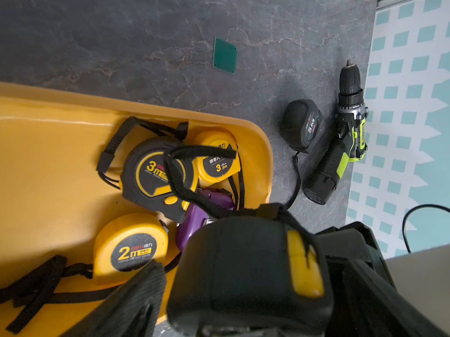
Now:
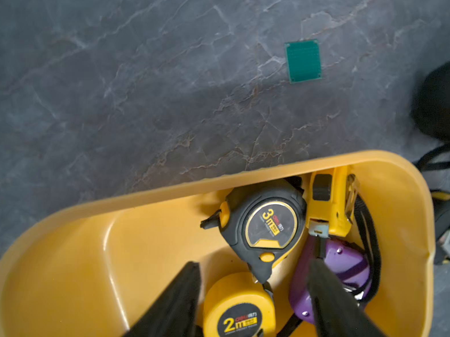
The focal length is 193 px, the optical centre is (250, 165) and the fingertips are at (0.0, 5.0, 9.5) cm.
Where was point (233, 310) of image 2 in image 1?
[130, 240]
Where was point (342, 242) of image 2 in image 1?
[213, 189]
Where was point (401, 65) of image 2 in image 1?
[278, 91]
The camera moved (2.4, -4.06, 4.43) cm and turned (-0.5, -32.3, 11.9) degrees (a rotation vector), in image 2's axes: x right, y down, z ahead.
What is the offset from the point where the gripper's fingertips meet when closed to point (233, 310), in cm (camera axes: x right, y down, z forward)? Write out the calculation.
In image 1: (130, 240)
Lens distortion: small
Without the rotation = (130, 240) rotated by (0.5, 32.3, -11.9) degrees = (266, 238)
Parallax in y = 238 - 310 = -72 px
Pixels from centre = 238 - 165 = 73 px
Depth = (focal length × move down - pixels from centre × move ahead) / parallax = (193 × (-4.06) - 73 × 4.43) / (-72) = (-783.58 - 323.39) / (-72) = -1106.97 / (-72) = 15.4 cm
Right of the camera ≈ -1.3 cm
Down from the camera ≈ 10.9 cm
Offset = (right, down, depth) - fingertips = (-1.3, 10.9, 15.4) - (0.0, 5.0, 9.5) = (-1.3, 5.9, 5.9) cm
Between the fingers? no
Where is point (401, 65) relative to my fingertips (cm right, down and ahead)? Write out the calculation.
In image 1: (278, 91)
Lens distortion: small
Without the rotation = (278, 91) rotated by (0.5, 32.3, -11.9) degrees = (391, 50)
Parallax in y = 50 - 65 = -15 px
Pixels from centre = 50 - 165 = -115 px
Depth = (focal length × move down - pixels from centre × move ahead) / parallax = (193 × (-4.06) - (-115) × 4.43) / (-15) = (-783.58 - (-509.45)) / (-15) = -274.13 / (-15) = 18.3 cm
Right of the camera ≈ 14.4 cm
Down from the camera ≈ -8.9 cm
Offset = (right, down, depth) - fingertips = (14.4, -8.9, 18.3) - (0.0, 5.0, 9.5) = (14.4, -13.9, 8.8) cm
Between the fingers? no
